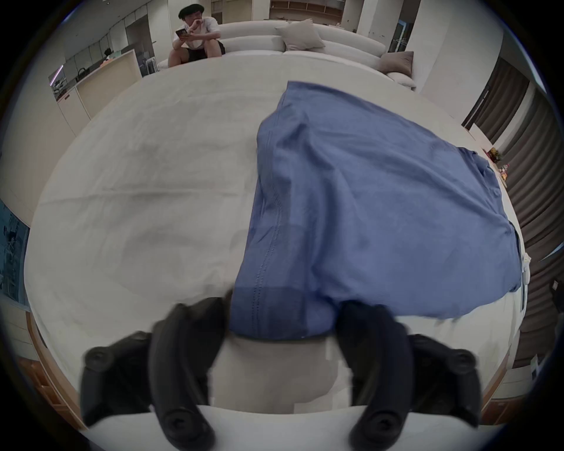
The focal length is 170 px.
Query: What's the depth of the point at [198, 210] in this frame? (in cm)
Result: About 12 cm.
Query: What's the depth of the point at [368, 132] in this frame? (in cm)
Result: About 22 cm.
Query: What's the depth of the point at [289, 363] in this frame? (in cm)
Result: About 9 cm.
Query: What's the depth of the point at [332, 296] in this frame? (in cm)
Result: About 12 cm.
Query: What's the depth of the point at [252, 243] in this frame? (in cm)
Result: About 13 cm.
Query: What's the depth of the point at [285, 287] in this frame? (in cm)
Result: About 12 cm.
